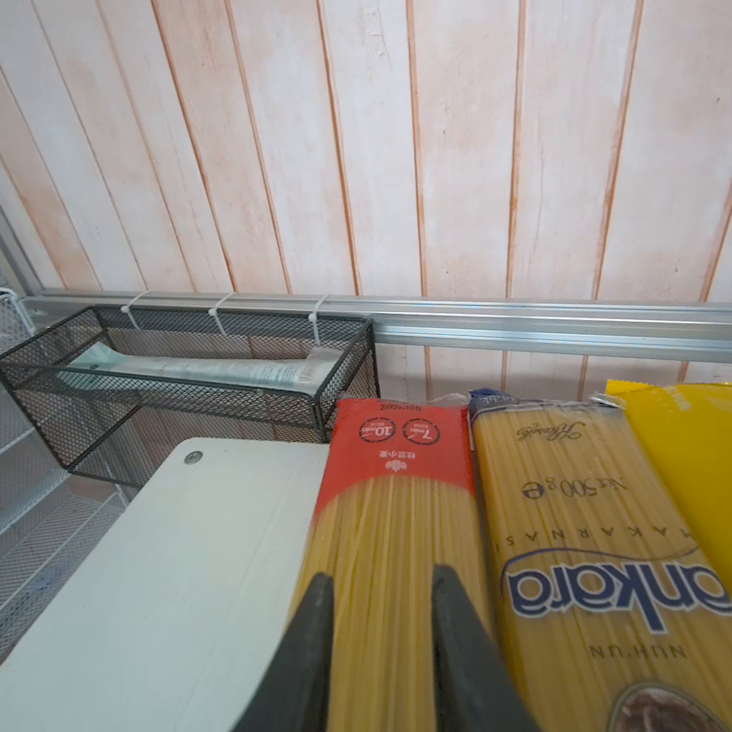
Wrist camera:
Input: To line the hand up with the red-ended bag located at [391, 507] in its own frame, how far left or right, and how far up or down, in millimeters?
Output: In the gripper frame, pointing the fingers straight at the red-ended bag located at [391, 507] calls for a shift of 9 millimeters right and 55 millimeters down.
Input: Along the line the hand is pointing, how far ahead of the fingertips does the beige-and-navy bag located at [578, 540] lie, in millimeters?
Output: Still 57 millimeters.
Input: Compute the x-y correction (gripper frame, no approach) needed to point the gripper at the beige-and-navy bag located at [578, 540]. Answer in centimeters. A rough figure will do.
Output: The sideways and vertical offset from the gripper's axis to the beige-and-navy bag located at [578, 540] is 9 centimeters right and 5 centimeters down.
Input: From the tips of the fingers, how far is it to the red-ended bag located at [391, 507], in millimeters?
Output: The red-ended bag located at [391, 507] is 96 millimeters away.
